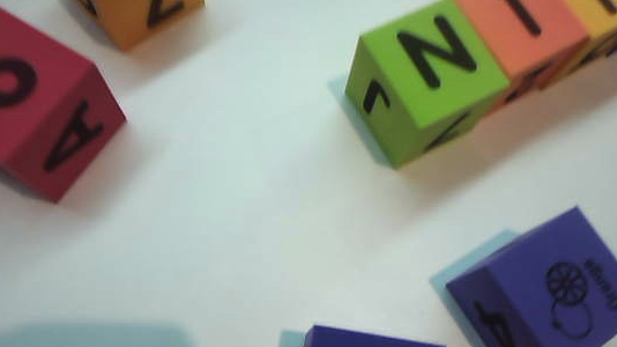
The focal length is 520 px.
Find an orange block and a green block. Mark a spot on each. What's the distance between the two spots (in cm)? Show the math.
Orange block: at (525, 22), depth ≈ 24.7 cm
Green block: at (425, 76), depth ≈ 22.9 cm
Difference in the image plane ≈ 5.7 cm
Depth difference = 24.7 - 22.9 = 1.8 cm
Total distance = √(difference in the image plane² + depth difference²) = √(5.7² + 1.8²) = 6.0 cm
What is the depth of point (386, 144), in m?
0.262
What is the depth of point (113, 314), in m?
0.227
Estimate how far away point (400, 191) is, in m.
0.266
